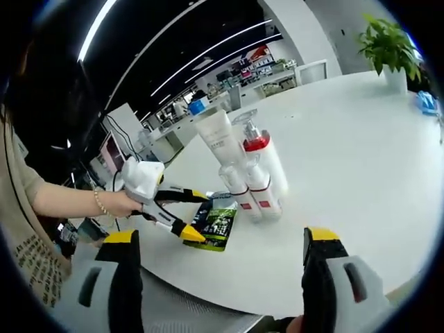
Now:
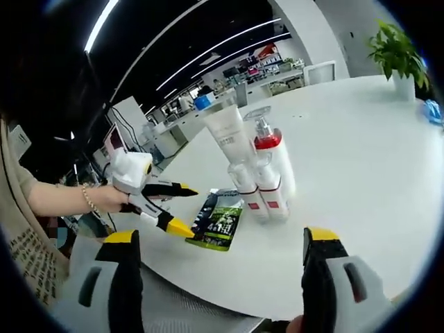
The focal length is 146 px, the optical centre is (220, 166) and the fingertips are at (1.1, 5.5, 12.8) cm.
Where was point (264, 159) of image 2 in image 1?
[253, 160]
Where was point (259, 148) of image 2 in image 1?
[249, 150]
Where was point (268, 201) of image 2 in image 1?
[259, 201]
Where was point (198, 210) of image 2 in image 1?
[194, 213]
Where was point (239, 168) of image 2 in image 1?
[229, 170]
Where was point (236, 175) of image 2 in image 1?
[227, 177]
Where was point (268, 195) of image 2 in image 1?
[259, 195]
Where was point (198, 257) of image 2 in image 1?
[195, 258]
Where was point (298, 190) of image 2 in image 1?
[290, 189]
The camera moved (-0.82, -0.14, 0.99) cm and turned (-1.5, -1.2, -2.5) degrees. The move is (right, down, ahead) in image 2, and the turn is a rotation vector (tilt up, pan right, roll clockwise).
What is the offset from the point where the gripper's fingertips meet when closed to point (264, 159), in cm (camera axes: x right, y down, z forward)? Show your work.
Same point in image 1: (253, 160)
Lens distortion: small
With the camera's turn undone = (253, 160) rotated by (1.5, 1.2, 2.5) degrees = (257, 158)
Shift in x = 257 − 264 = -7 px, too small to triangulate
Depth by eye ≈ 17.0 cm
Right of the camera ≈ 5.3 cm
Down from the camera ≈ -0.8 cm
From the fingertips = (right, down, depth) − fingertips = (5.3, -0.8, 17.0) − (1.1, 5.5, 12.8) = (4.2, -6.3, 4.2) cm
Between the fingers? no
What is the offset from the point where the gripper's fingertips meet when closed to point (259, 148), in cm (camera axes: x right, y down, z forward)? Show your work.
Same point in image 1: (249, 150)
Lens distortion: small
With the camera's turn undone = (249, 150) rotated by (1.5, 1.2, 2.5) degrees = (253, 147)
Shift in x = 253 − 259 = -6 px, too small to triangulate
Depth by eye ≈ 19.8 cm
Right of the camera ≈ 5.5 cm
Down from the camera ≈ -2.4 cm
From the fingertips = (right, down, depth) − fingertips = (5.5, -2.4, 19.8) − (1.1, 5.5, 12.8) = (4.4, -7.9, 7.0) cm
Between the fingers? no
